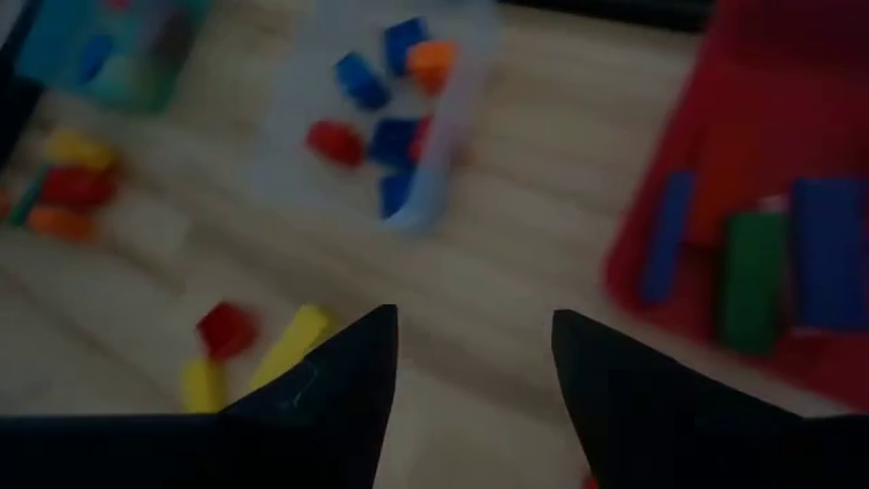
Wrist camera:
Operator: Forward distance along the gripper's pointing direction, fingertips to the small red block at column 227, row 325?
A) 7.4 in
B) 13.4 in
Robot: A)
Operator: From the wrist cam's point of view, where is the small red block at column 227, row 325 relative to the gripper's aim, horizontally and vertically?
A) 6.6 in left, 4.4 in up
B) 6.6 in right, 4.4 in down
C) 6.6 in left, 4.4 in down
D) 6.6 in right, 4.4 in up
Robot: C)
Operator: How far vertically does the blue brick at column 360, row 83 sit from the gripper's forward line, in the gripper's own frame?
A) 2.1 in down
B) 2.1 in up
Robot: B)
Operator: Which direction and how far sideways to align the fingertips with the blue block at column 659, row 270?
A) 4.1 in right
B) 4.1 in left
Robot: A)
